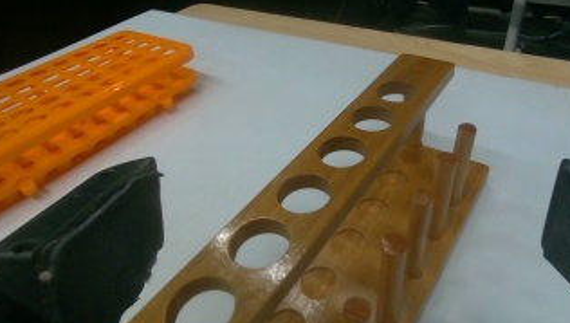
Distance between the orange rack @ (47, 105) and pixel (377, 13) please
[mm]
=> 1681 mm or so.
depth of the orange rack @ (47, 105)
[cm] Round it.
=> I'd say 34 cm.
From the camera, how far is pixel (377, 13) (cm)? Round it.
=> Looks like 176 cm.
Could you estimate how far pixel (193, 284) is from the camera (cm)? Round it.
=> That's 14 cm.
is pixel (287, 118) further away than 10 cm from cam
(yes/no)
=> Yes.
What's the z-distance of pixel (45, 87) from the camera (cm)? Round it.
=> Approximately 36 cm.
